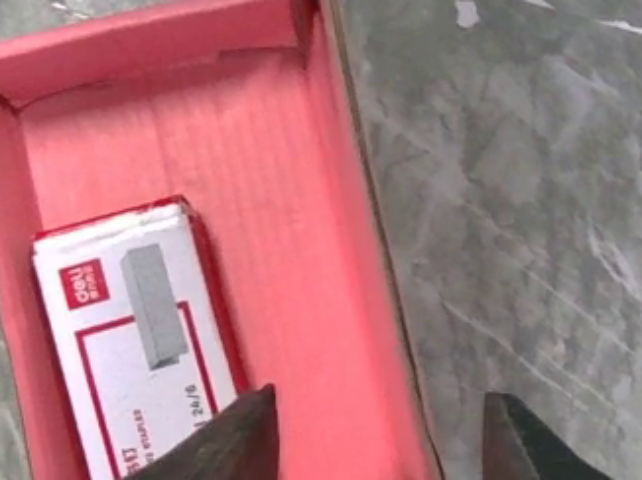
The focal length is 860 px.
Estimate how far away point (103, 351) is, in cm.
19.5
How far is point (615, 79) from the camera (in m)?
0.228
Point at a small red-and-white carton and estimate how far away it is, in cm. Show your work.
Pixel: (128, 290)
Endpoints: (59, 364), (217, 322)
Size in pixels = sqrt((217 - 59)^2 + (364 - 322)^2) = 163 px
True size ≈ 3.7 cm
Distance = focal length * true size / size in pixels = 860 * 3.7 / 163 = 19.5 cm
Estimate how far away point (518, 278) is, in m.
0.222
